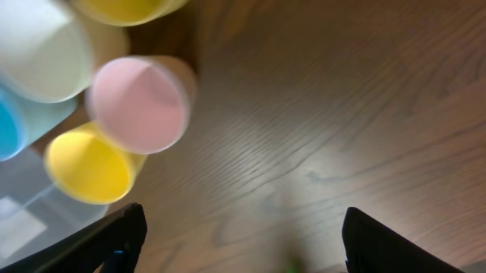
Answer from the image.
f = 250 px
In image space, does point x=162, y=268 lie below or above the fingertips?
Below

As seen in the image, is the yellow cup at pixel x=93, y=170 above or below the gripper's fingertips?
Above

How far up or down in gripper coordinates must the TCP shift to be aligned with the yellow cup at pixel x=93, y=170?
Down 5.3cm

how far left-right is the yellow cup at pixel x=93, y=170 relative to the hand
Left 13.8cm

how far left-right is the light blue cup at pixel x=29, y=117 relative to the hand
Left 17.7cm

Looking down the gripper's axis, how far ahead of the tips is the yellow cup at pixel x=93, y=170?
12.2cm

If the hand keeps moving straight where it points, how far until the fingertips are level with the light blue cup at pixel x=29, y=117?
11.8cm

